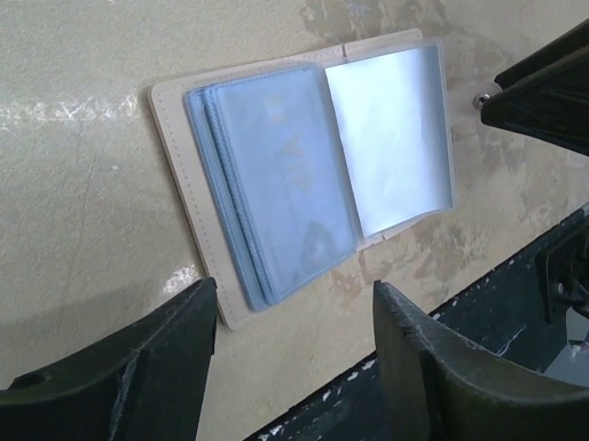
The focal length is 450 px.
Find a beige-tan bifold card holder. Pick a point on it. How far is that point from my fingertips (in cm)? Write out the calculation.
Where the fingertips would meet: at (293, 289), depth ≈ 14.8 cm
Beige-tan bifold card holder: at (306, 157), depth ≈ 20.1 cm
Ahead = object depth - fingertip depth = 20.1 - 14.8 = 5.3 cm
Right of the fingertips ≈ 0.3 cm
Down from the fingertips ≈ -5.1 cm
Total distance = √(ahead² + right² + down²) = √(5.3² + 0.3² + (-5.1)²) = 7.4 cm
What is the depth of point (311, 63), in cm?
20.6
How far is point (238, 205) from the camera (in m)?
0.180
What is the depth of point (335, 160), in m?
0.213
